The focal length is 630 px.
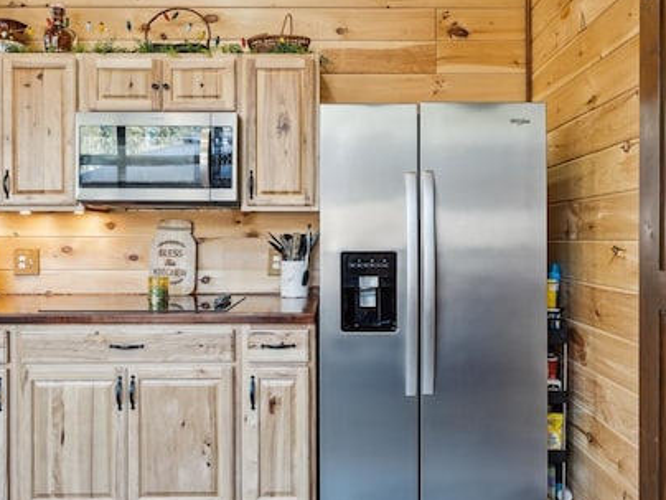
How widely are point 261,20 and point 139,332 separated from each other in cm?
169

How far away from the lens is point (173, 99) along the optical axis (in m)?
2.86

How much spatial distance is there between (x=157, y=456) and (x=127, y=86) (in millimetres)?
1610

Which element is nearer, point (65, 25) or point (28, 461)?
point (28, 461)

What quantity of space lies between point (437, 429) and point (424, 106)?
125cm

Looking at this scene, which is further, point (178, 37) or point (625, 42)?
point (178, 37)

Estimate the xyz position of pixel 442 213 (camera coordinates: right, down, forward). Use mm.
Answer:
(421, -138, 2397)

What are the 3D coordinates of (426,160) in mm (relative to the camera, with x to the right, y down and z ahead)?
(359, -341, 2408)

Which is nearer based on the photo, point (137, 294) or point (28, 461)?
point (28, 461)

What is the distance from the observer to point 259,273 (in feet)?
10.4

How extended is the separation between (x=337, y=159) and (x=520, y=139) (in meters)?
0.71

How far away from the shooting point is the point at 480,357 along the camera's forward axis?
94.9 inches

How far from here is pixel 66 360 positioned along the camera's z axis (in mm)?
2510

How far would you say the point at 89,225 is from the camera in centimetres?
319

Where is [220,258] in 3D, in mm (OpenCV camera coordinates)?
(-568, 42, 3190)

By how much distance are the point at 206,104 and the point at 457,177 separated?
120 centimetres

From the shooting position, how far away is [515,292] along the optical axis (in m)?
2.40

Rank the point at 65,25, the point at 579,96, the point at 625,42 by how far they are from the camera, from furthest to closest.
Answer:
the point at 65,25 → the point at 579,96 → the point at 625,42

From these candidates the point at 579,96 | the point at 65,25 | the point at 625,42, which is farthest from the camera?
the point at 65,25

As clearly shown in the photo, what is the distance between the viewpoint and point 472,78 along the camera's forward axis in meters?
3.21

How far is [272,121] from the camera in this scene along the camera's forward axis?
9.35 feet

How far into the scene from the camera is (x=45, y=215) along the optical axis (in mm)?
3174

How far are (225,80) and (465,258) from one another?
4.44 ft
